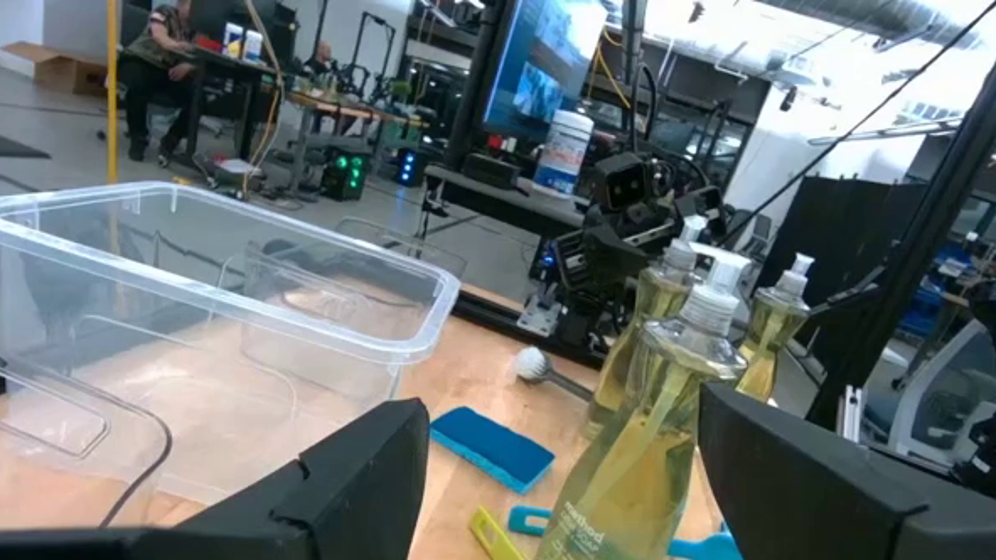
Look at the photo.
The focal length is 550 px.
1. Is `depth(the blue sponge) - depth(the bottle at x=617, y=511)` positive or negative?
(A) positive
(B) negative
(A) positive
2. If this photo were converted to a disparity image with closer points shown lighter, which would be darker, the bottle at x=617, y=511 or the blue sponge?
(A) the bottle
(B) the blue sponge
(B) the blue sponge
